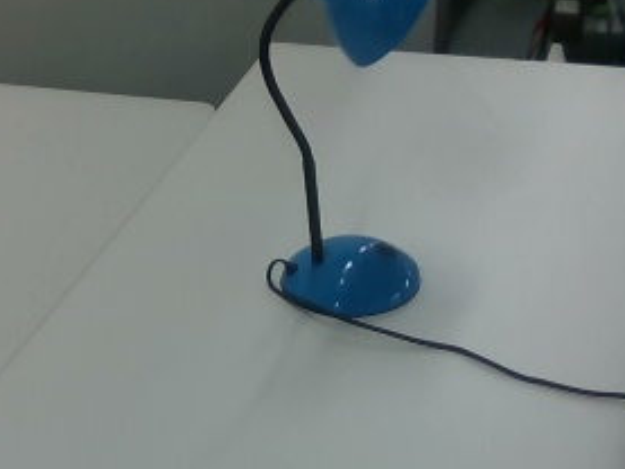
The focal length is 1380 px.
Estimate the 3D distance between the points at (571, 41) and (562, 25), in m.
0.017
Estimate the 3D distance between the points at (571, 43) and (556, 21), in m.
0.023
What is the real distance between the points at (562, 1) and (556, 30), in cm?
2.3
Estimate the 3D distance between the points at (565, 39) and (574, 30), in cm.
0.9
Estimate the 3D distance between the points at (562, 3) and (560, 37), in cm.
2.6
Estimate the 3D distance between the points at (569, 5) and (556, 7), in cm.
1.0
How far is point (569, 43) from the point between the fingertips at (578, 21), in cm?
5.0
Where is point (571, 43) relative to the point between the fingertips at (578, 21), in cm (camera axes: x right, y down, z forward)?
-1.6, 2.8, -3.8
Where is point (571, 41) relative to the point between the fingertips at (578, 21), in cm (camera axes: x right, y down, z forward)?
-1.6, 2.6, -3.9
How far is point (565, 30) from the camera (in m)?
1.019
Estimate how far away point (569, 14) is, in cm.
100.9
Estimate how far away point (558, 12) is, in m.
1.012
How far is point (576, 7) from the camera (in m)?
1.010
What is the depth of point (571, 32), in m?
1.015
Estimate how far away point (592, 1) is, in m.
1.095
